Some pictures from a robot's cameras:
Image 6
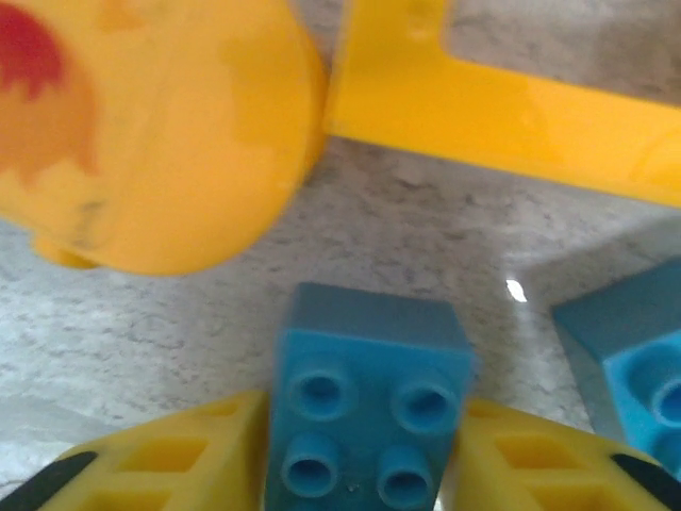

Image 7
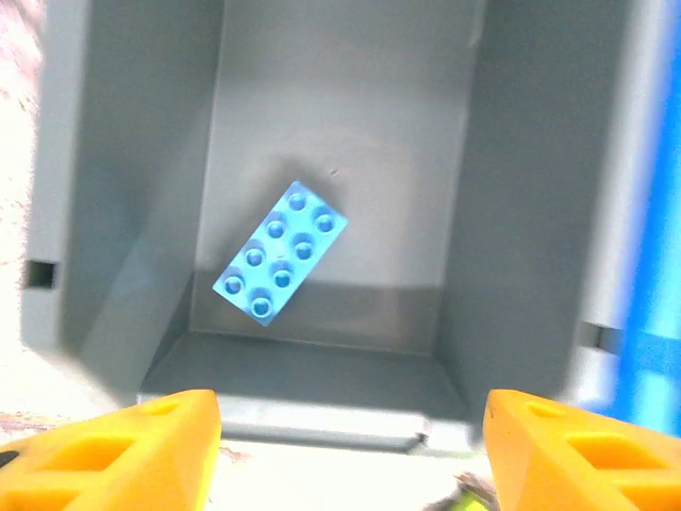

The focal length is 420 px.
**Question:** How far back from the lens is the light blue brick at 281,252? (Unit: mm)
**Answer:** 194

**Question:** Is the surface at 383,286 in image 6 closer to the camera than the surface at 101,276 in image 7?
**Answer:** Yes

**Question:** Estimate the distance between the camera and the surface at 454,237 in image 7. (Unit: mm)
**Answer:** 211

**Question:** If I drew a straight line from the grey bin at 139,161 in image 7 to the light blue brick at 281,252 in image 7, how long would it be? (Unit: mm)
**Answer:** 75

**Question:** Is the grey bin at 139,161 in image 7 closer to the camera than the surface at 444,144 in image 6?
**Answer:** No

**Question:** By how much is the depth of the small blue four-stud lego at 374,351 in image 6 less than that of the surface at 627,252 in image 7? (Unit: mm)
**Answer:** 42

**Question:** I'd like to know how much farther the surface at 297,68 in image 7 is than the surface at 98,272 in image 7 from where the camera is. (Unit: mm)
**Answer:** 91

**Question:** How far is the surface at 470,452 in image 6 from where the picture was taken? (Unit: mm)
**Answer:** 65

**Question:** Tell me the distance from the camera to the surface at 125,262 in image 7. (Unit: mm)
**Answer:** 132

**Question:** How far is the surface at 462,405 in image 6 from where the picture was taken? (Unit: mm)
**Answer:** 69

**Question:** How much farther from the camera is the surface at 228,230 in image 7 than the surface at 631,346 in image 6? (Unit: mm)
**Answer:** 144

